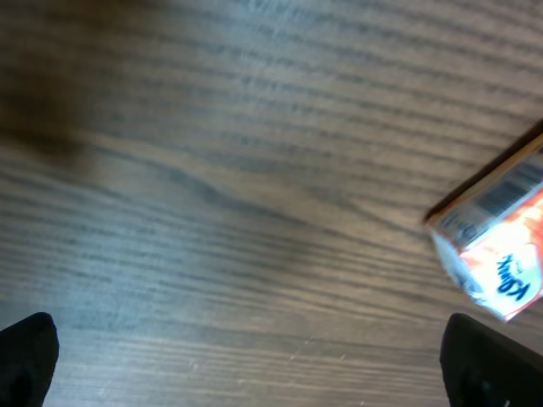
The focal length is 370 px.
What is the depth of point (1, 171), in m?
0.116
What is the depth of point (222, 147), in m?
0.127
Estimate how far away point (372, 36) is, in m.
0.120
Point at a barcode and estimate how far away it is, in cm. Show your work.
Pixel: (524, 180)
Edge pixels: (487, 211), (541, 165)
Span in the image = √((541 - 487)² + (211 - 165)²) = 71 px
Actual span ≈ 2.5 cm
Distance from the camera = focal length × actual span / span in the image = 370 × 2.5 / 71 = 13.0 cm
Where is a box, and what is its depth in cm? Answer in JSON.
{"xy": [516, 224], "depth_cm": 13.5}
